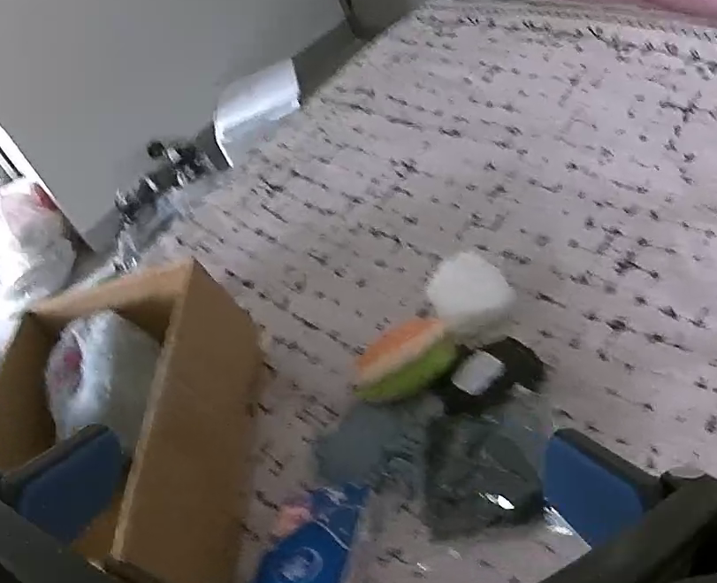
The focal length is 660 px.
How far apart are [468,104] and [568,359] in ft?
0.876

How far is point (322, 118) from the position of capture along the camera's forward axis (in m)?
0.600

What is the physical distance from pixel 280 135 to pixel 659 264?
37.6 centimetres

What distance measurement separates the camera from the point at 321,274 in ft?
1.562

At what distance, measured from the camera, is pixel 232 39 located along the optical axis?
1.521 metres

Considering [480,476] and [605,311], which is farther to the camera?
[605,311]

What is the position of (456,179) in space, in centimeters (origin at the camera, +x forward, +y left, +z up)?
(48.6, -7.4, 8.4)

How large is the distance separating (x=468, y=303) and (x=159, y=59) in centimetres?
128.3

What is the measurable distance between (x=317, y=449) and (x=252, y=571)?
79 millimetres

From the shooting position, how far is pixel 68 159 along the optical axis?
1369 millimetres

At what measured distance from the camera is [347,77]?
631 millimetres

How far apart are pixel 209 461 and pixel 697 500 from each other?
0.973 ft

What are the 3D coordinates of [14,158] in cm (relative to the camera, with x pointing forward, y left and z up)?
(136.1, 79.3, 30.4)

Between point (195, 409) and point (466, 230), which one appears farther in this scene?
point (466, 230)

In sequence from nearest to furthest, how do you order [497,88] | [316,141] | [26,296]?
1. [497,88]
2. [316,141]
3. [26,296]

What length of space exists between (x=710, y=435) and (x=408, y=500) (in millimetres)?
155

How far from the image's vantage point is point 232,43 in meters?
1.526

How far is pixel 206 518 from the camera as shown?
0.319 meters

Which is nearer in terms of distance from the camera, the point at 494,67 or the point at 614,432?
the point at 614,432

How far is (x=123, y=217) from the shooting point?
1367 mm

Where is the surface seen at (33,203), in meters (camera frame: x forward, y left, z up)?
(1.373, 0.742, 0.197)

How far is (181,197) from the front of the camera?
1.321m

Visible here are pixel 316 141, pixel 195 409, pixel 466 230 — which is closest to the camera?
pixel 195 409
